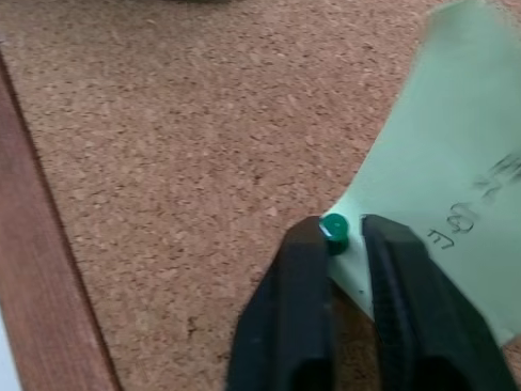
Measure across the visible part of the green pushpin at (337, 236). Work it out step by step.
Real size: about 1.0 cm
Endpoints: (329, 213), (343, 251)
Size in pixels = sqrt((343 - 329)^2 + (251 - 213)^2) = 40 px
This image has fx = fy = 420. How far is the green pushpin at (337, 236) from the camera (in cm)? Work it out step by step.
Distance from the camera = focal length * real size / size in pixels = 420 * 1.0 / 40 = 10.5 cm
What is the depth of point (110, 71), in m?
0.13
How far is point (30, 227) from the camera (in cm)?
10.7
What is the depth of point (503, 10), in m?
0.15
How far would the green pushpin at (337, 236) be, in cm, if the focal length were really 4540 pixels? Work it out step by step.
Distance from the camera = focal length * real size / size in pixels = 4540 * 1.0 / 40 = 113.5 cm
